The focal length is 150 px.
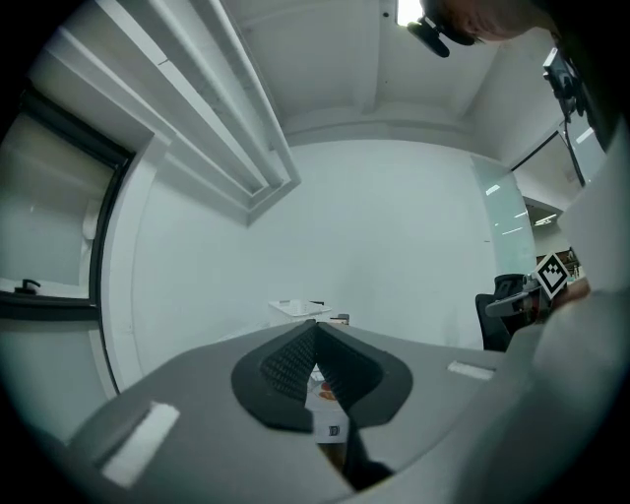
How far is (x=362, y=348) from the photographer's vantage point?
0.062 meters

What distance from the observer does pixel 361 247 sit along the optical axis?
1192 millimetres

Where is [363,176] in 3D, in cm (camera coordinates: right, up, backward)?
(45.3, 69.7, -129.3)

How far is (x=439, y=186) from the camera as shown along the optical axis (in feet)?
3.741

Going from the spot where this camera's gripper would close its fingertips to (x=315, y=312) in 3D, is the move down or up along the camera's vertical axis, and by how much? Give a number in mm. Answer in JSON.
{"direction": "down", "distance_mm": 271}

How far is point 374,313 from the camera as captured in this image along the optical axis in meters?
1.084

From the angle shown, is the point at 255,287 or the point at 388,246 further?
the point at 255,287

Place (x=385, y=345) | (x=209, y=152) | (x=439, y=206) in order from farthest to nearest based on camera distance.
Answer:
(x=439, y=206), (x=209, y=152), (x=385, y=345)

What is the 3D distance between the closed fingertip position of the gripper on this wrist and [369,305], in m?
1.147

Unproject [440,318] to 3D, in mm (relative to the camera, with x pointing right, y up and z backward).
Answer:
(1045, -577, -965)

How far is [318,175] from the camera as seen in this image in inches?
54.41

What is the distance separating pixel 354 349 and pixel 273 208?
1493 millimetres

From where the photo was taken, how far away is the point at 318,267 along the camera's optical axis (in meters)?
1.232

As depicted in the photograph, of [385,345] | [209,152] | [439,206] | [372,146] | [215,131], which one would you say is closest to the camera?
[385,345]

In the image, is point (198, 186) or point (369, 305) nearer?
point (198, 186)

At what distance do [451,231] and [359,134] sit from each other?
140.7 centimetres

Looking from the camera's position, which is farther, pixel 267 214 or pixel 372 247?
pixel 267 214

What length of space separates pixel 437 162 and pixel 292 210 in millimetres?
1613

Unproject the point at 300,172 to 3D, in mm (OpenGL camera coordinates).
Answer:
(-157, 797, -1428)

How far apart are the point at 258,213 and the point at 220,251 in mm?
563

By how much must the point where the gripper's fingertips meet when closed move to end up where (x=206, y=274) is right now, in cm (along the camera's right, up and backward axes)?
(-78.3, -11.9, -79.5)

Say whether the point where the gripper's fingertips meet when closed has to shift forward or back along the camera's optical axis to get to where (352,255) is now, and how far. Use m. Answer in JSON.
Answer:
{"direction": "forward", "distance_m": 1.085}

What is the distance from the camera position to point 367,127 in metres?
1.515

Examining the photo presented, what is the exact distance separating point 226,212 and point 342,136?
1.463 m

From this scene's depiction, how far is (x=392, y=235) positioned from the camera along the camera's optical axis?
1.160 metres

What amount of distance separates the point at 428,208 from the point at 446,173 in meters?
0.525

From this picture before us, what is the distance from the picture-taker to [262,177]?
4.633 feet
